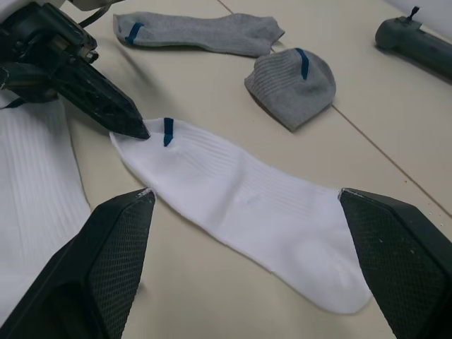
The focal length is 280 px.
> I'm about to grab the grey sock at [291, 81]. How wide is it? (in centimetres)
8.0
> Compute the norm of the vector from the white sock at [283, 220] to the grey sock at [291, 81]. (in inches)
6.0
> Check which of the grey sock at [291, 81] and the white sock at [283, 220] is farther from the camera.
grey sock
